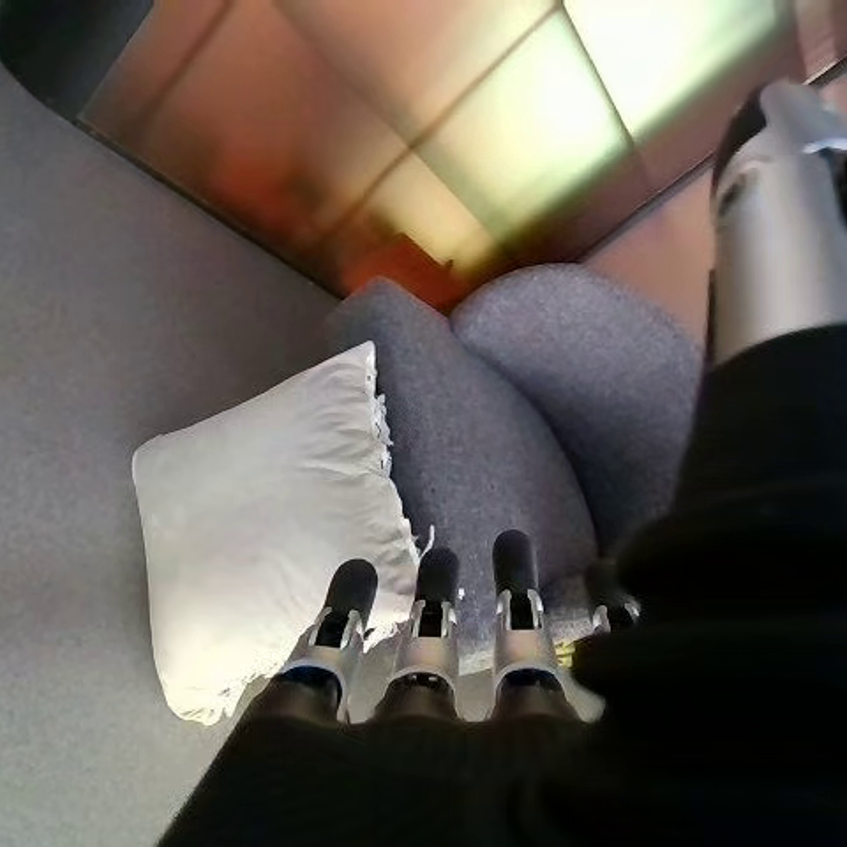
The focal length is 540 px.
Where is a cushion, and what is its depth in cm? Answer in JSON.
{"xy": [272, 493], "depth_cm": 66.2}
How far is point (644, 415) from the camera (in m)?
1.223
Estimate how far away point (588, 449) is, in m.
1.264
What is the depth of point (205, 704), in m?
0.699
